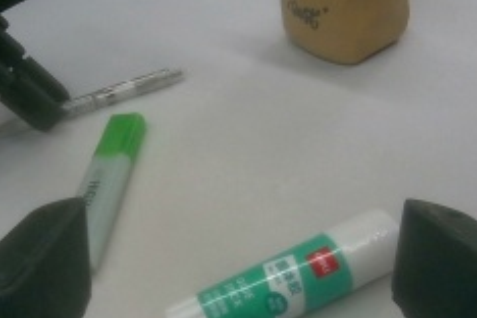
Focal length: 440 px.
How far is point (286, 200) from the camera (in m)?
0.23
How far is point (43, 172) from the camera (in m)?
0.28
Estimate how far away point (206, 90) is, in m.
0.31
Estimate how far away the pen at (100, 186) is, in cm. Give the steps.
Actual span ~ 2.4 cm
Edge pixels: (83, 181), (124, 195)
Apparent span = sqrt((124 - 83)**2 + (195 - 181)**2) = 43 px
Distance from the camera = focal length * actual span / apparent span = 440 * 2.4 / 43 = 24.6 cm
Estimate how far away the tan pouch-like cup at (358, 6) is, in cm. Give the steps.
Actual span ~ 7.9 cm
Edge pixels: (282, 6), (408, 6)
Apparent span = 408 - 282 = 126 px
Distance from the camera = focal length * actual span / apparent span = 440 * 7.9 / 126 = 27.6 cm
